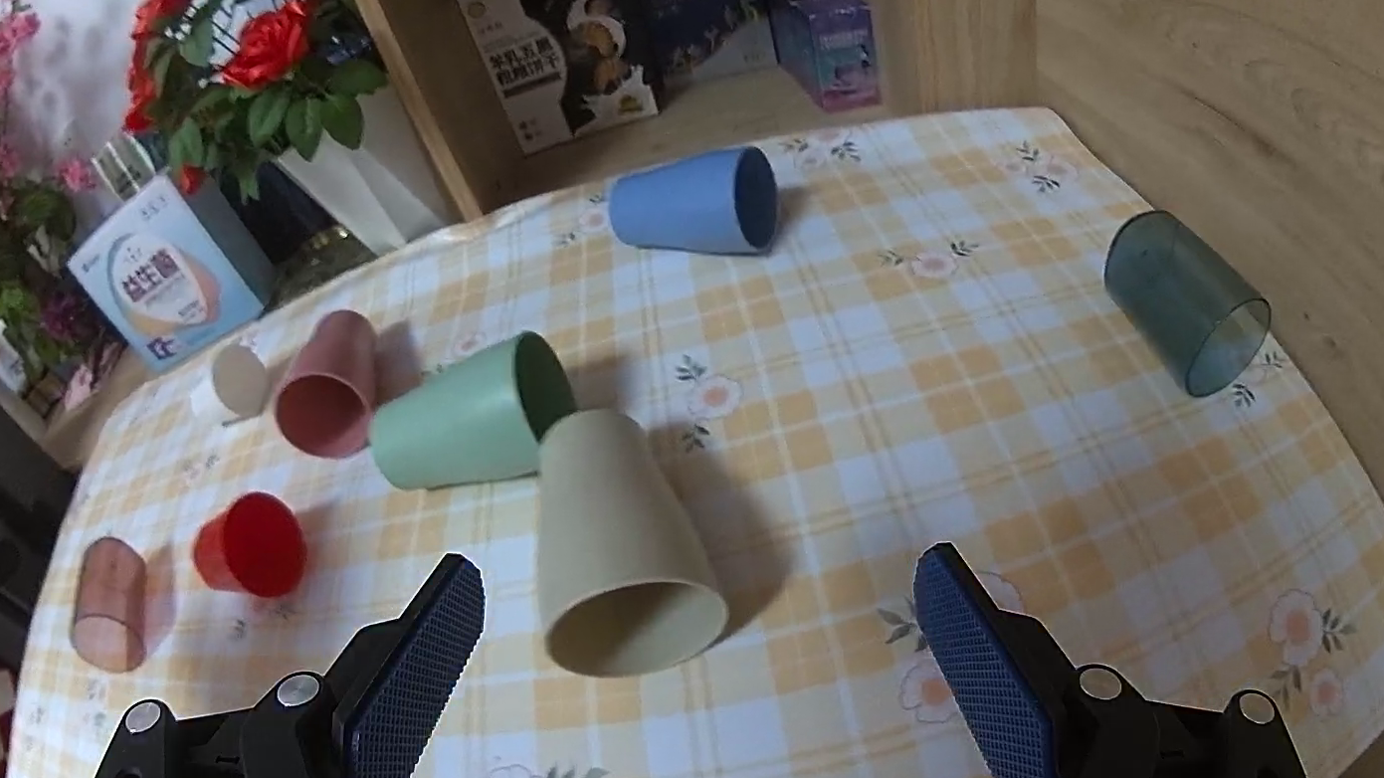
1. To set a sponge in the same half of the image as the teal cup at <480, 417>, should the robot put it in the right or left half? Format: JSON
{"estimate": "left"}
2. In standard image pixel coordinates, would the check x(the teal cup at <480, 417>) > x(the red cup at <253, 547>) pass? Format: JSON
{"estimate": "yes"}
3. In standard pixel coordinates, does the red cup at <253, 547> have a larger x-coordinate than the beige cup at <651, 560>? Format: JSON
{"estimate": "no"}
